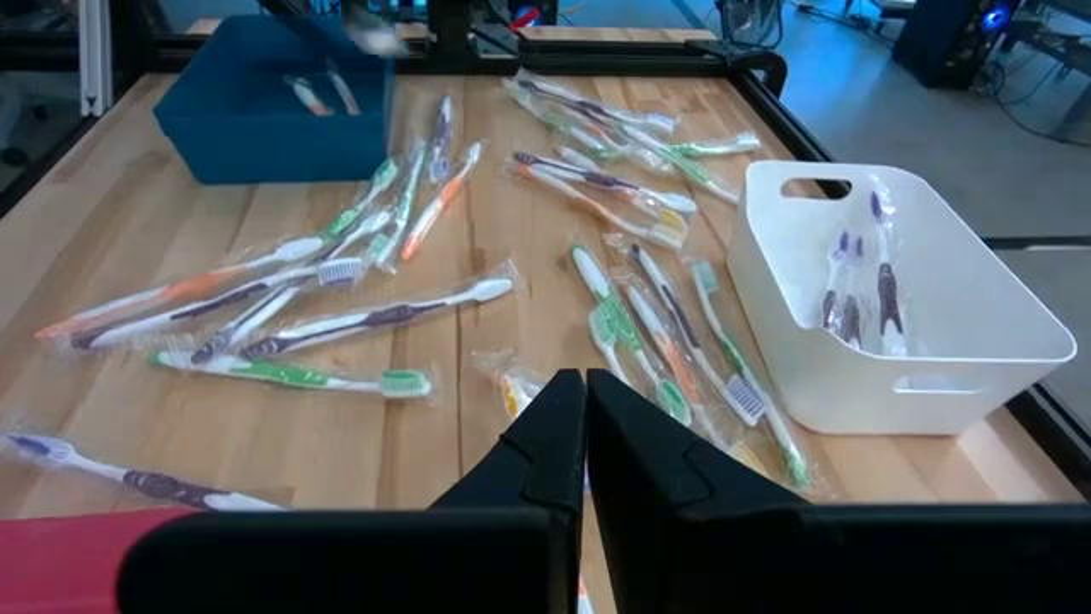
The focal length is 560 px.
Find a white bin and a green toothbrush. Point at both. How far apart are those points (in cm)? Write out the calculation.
White bin: pixel (994, 338), depth ≈ 32.6 cm
Green toothbrush: pixel (403, 384), depth ≈ 33.7 cm
Difference across the image ≈ 35.5 cm
Depth difference = 33.7 − 32.6 = 1.1 cm
Distance = √(difference across the image² + depth difference²) = √(35.5² + 1.1²) = 35.5 cm
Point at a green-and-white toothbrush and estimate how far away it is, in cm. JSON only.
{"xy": [669, 394], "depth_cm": 34.2}
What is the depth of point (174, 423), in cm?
31.6
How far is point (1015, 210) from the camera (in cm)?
205.0
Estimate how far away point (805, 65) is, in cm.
299.2
